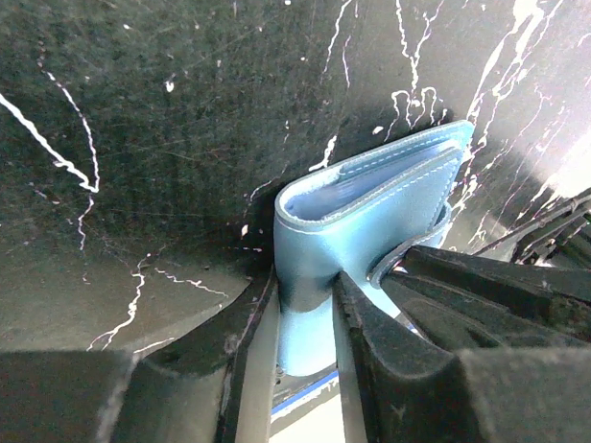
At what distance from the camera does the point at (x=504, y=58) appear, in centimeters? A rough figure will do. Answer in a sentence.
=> Measured from the camera, the point at (x=504, y=58) is 14 cm away.
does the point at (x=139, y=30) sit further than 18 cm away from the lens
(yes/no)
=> no
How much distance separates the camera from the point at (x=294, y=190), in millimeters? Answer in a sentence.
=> The point at (x=294, y=190) appears at a camera distance of 119 mm.
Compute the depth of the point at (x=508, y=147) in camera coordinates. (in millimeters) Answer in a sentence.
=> The point at (x=508, y=147) lies at roughly 193 mm from the camera.
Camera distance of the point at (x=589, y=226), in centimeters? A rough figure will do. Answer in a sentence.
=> Looking through the camera, the point at (x=589, y=226) is about 39 cm away.
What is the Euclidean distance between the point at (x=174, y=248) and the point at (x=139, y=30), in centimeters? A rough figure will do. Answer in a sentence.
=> The actual distance between the point at (x=174, y=248) and the point at (x=139, y=30) is close to 6 cm.
